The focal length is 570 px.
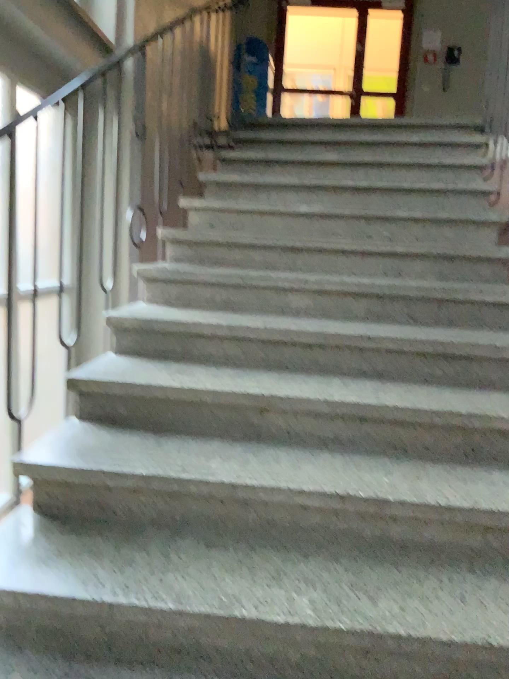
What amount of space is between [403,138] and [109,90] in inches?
76.0

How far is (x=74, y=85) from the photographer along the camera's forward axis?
2.31 metres

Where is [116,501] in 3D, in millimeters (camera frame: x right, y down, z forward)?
(-377, 466, 1561)

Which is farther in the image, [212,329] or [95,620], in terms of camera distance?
[212,329]

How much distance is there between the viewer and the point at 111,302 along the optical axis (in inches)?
95.7

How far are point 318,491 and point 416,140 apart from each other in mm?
2868

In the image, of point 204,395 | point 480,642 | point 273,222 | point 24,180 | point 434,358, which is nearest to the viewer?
point 480,642

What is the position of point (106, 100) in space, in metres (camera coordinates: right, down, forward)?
(-0.72, -1.13, 2.78)

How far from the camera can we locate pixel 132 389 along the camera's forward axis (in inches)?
71.9

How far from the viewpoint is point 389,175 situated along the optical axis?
320 cm

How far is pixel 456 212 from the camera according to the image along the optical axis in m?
2.91

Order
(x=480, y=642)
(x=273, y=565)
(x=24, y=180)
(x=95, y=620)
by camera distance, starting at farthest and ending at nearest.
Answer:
(x=24, y=180) → (x=273, y=565) → (x=95, y=620) → (x=480, y=642)

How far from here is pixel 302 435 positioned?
5.79 feet

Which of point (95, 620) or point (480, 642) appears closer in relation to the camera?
point (480, 642)

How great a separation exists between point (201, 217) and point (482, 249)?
1.38 m

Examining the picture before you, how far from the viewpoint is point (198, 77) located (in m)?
3.02

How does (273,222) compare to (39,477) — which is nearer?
(39,477)

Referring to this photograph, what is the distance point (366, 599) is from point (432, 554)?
0.26m

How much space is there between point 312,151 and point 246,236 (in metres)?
1.11

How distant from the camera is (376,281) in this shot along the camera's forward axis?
237 centimetres

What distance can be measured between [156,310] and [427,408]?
3.62 ft

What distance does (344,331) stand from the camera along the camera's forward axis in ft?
6.94

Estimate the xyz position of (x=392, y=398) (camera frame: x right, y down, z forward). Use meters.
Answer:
(0.45, 0.21, 1.83)
